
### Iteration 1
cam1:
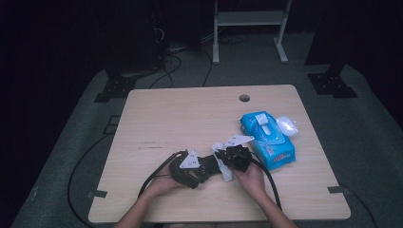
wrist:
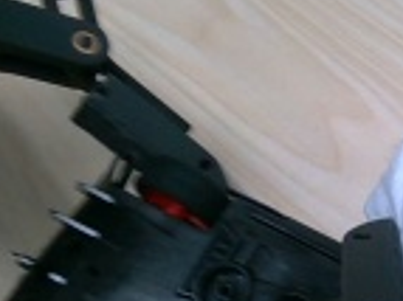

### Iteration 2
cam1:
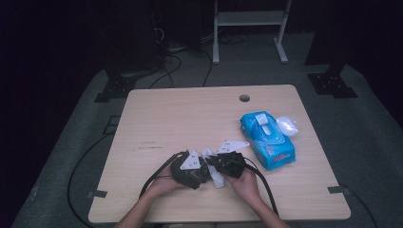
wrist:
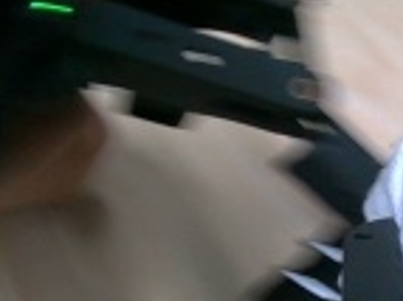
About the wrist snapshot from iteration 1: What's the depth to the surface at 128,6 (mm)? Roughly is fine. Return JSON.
{"estimate_mm": 260}
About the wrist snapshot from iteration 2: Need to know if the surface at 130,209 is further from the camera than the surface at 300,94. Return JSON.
{"estimate": true}
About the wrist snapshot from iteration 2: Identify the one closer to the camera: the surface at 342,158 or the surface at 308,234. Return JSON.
{"estimate": "surface at 342,158"}
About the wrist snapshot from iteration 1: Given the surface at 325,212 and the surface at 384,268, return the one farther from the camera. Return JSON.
{"estimate": "surface at 325,212"}
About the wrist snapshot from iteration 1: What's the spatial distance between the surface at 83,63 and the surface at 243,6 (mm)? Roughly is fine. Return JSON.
{"estimate_mm": 115}
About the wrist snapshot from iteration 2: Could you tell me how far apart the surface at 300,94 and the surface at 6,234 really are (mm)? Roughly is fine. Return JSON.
{"estimate_mm": 128}
